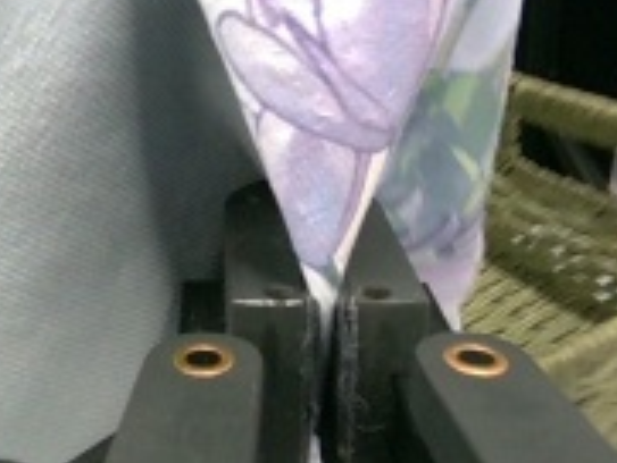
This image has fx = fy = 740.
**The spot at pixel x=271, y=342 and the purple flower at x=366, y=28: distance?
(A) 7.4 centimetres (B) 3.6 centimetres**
(B)

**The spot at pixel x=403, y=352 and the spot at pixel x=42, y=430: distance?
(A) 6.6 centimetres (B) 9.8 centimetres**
(A)

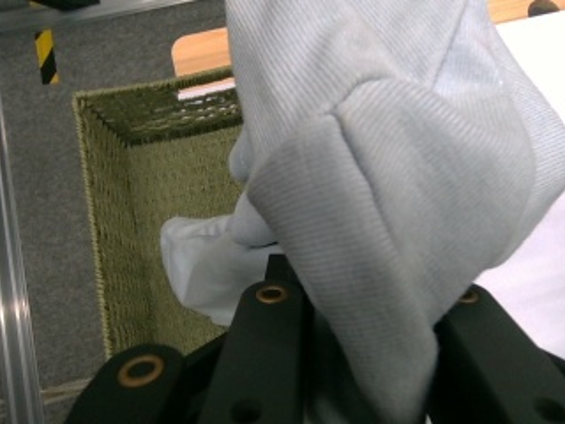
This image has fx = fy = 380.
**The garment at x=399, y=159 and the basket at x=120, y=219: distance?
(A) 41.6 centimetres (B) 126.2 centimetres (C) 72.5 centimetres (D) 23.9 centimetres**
(A)

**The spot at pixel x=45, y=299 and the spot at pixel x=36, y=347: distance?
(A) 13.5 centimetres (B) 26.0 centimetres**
(A)

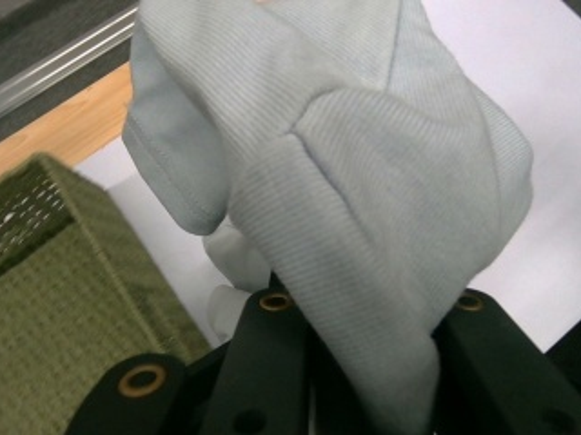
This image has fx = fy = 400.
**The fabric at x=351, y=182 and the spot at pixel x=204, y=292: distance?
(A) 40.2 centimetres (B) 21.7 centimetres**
(A)

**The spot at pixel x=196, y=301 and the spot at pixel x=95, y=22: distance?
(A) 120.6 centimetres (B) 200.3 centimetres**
(A)

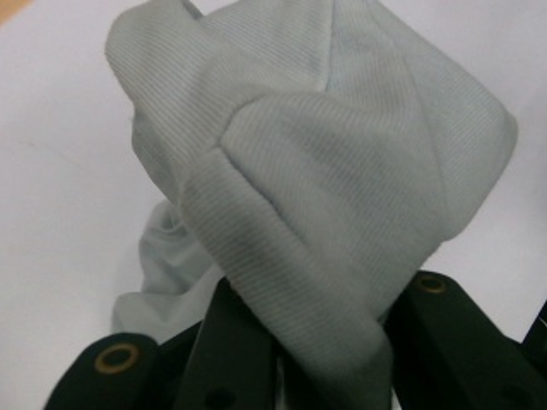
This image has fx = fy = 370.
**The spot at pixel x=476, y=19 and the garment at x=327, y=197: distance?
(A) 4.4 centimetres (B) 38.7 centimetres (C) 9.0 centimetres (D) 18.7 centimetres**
(B)

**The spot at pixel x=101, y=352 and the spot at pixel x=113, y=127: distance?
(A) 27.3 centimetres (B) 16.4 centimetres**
(A)

